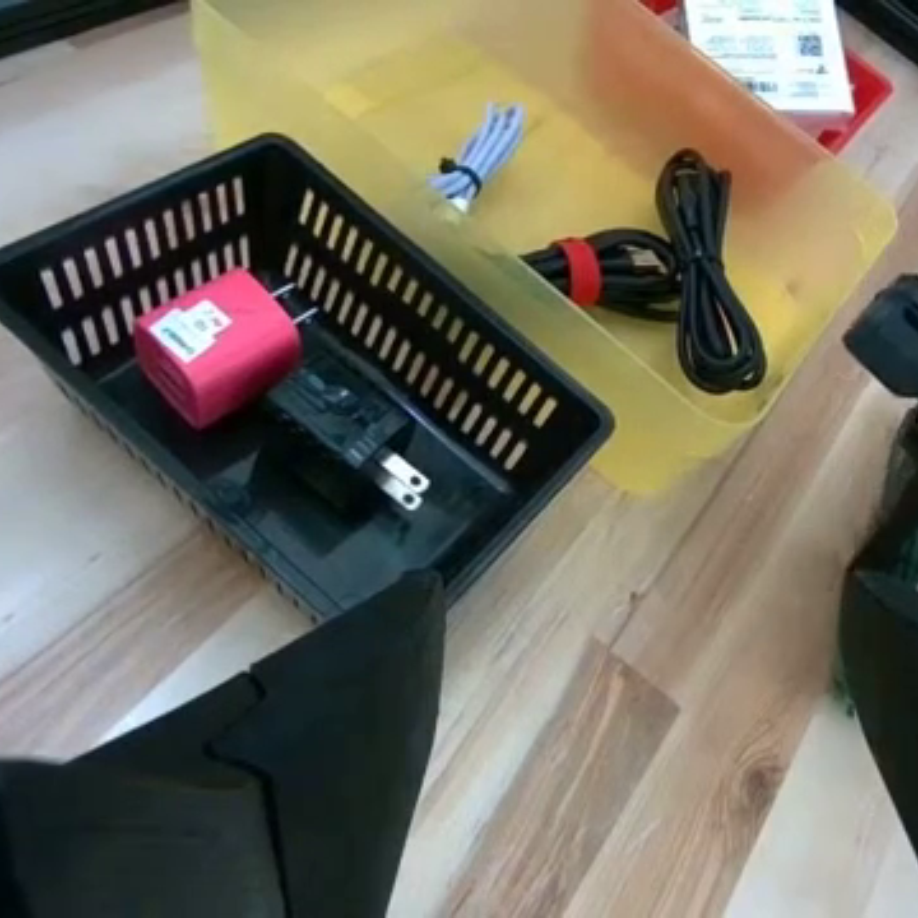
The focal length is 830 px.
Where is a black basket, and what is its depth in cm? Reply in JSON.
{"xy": [286, 358], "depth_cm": 27.0}
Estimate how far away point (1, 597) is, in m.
0.229
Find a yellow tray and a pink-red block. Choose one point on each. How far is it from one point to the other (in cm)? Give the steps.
Yellow tray: at (799, 189), depth ≈ 39.2 cm
Pink-red block: at (212, 350), depth ≈ 25.3 cm
Difference in the image plane ≈ 23.9 cm
Depth difference = 39.2 - 25.3 = 13.9 cm
Distance = √(difference in the image plane² + depth difference²) = √(23.9² + 13.9²) = 27.6 cm
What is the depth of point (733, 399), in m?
0.369
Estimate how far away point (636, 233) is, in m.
0.370
